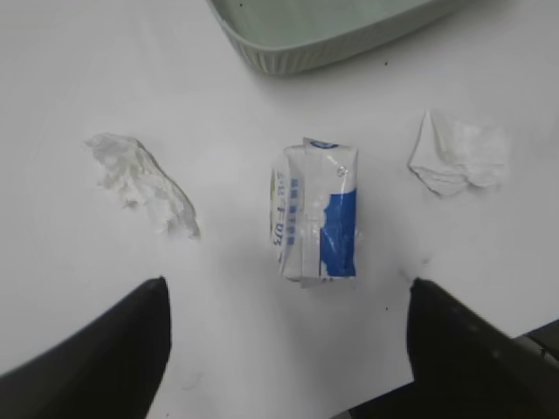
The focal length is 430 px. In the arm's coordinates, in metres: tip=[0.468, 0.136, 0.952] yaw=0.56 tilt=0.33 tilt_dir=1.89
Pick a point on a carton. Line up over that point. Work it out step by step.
Carton: pixel (314, 210)
Going straight down, the gripper lands at: (265, 229)
Offset right in the image ≈ 0.020 m
Offset up in the image ≈ 0.021 m
Image right, in the arm's axes = (cos(yaw), sin(yaw)) = (cos(0.56), sin(0.56)) = (0.847, 0.531)
Image up, in the arm's axes = (-sin(yaw), cos(yaw)) = (-0.531, 0.847)
Move = offset right × image right + offset up × image up = 0.020 × (0.847, 0.531) + 0.021 × (-0.531, 0.847) = (0.006, 0.028) m
New position = tip + move = (0.468, 0.136) + (0.006, 0.028) = (0.474, 0.164) m
Distance to move = √(0.006² + 0.028²) = 0.029 m
Lined up already (within 0.02 m)? 0.029 ≥ 0.02, so no
